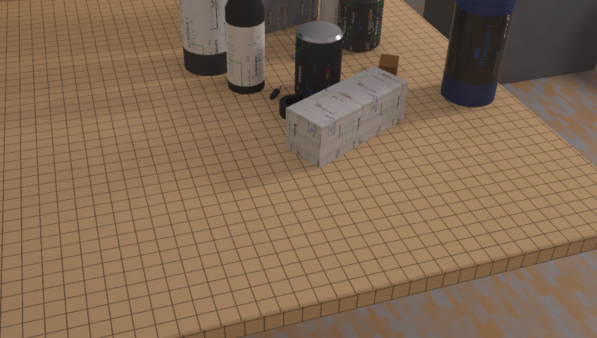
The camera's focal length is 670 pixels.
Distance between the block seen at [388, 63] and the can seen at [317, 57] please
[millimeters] 172
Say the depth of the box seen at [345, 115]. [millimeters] 918
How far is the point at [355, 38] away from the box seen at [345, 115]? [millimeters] 326
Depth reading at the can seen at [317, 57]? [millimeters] 1022
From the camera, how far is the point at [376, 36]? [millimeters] 1210
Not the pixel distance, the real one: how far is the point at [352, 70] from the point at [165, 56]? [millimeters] 332
